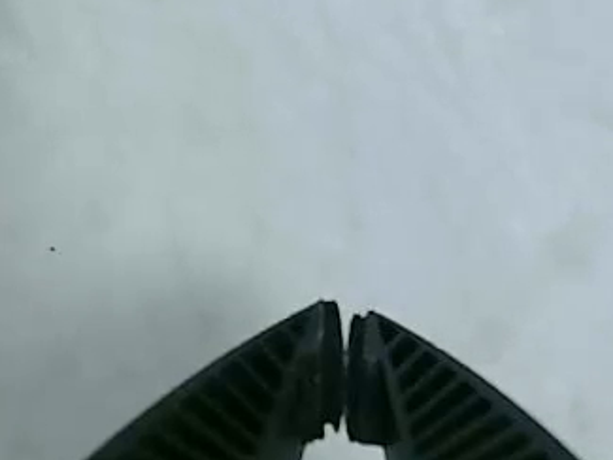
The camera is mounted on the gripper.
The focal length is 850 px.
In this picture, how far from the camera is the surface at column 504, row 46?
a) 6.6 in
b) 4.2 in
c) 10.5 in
a)
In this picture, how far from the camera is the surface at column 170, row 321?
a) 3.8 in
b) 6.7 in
b)
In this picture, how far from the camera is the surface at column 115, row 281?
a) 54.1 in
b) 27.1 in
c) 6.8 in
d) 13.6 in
c)
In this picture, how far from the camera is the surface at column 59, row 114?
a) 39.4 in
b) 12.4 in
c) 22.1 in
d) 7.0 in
d)
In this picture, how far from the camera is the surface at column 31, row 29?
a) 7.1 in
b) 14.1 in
a)
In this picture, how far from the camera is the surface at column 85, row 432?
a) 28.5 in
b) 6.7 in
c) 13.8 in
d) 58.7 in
b)
